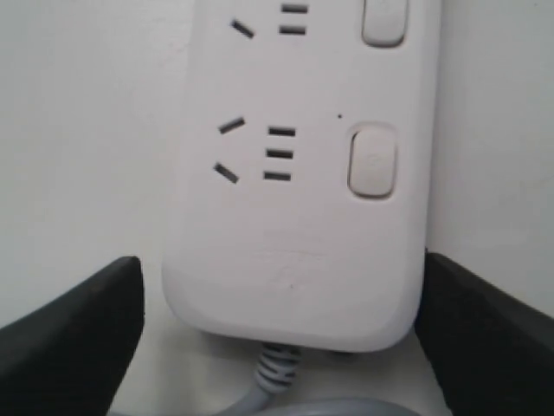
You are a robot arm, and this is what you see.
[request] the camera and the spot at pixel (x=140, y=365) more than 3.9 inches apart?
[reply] Yes
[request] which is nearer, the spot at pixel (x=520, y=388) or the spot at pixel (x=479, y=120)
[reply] It looks like the spot at pixel (x=520, y=388) is nearer.
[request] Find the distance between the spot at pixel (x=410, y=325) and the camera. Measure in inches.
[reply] I'd say 4.3 inches.
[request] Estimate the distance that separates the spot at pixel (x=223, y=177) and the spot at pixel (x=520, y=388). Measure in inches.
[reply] About 3.1 inches, straight-line.
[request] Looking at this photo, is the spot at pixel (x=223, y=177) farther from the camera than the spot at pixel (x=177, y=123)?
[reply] No
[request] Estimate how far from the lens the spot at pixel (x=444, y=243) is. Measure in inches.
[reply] About 5.4 inches from the camera.
